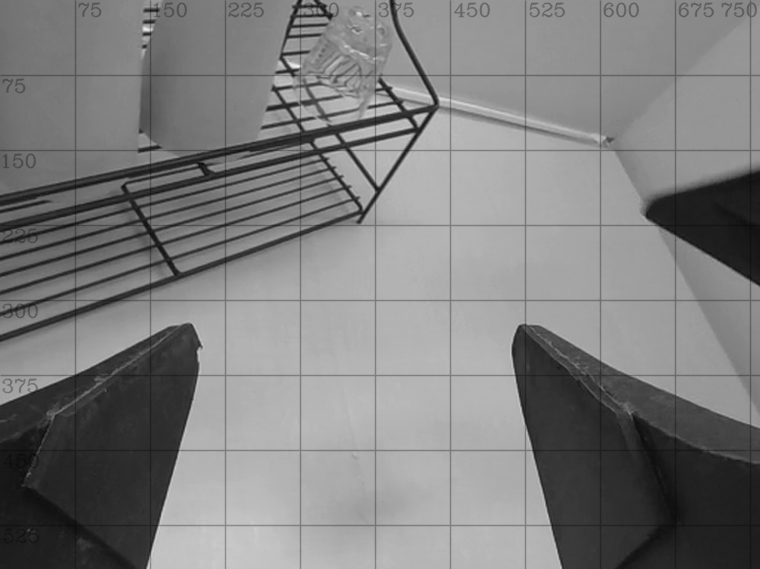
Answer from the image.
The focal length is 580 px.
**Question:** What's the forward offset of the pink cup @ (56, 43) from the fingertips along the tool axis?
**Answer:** Roughly 0.148 m.

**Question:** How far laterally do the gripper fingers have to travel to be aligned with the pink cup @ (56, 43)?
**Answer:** Left: 0.130 m.

